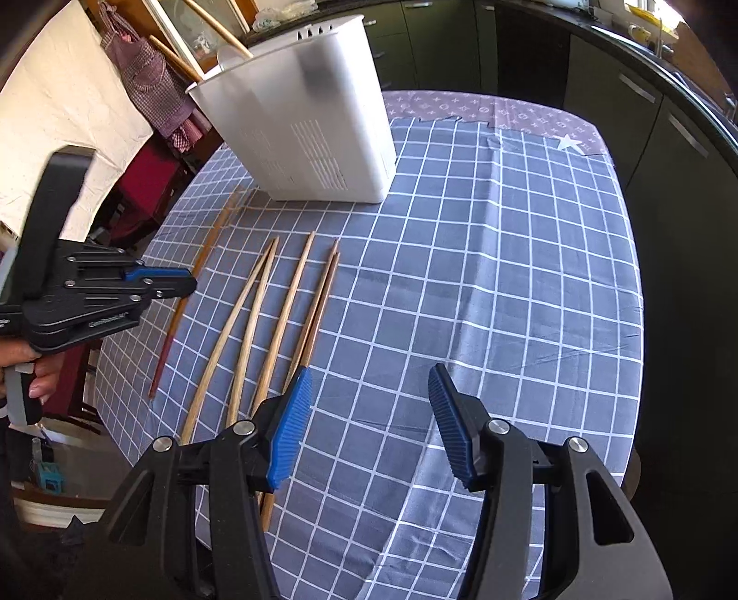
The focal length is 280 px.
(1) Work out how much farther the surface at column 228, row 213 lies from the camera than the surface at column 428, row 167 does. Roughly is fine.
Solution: 5cm
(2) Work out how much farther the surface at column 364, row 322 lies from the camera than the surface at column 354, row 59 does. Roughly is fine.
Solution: 8cm
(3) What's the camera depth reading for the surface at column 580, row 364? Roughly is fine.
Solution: 15cm
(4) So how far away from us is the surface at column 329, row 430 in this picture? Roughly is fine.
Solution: 18cm
